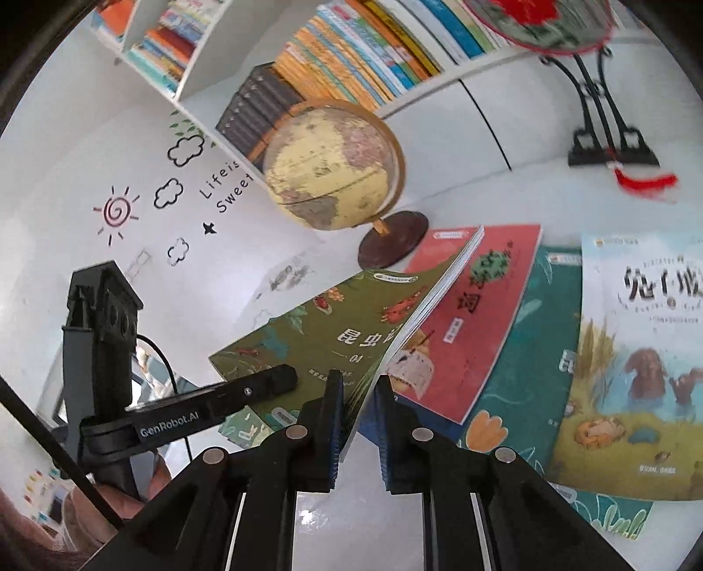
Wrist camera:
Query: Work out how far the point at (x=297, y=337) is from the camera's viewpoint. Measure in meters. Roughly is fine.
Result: 0.21 m
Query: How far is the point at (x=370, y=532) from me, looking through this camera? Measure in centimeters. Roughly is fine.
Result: 17 cm
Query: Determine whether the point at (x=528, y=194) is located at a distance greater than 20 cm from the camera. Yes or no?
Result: yes
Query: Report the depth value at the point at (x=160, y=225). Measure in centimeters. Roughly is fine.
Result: 126 cm
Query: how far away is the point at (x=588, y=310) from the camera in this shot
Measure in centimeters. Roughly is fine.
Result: 15 cm
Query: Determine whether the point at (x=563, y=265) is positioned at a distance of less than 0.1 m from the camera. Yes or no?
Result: no
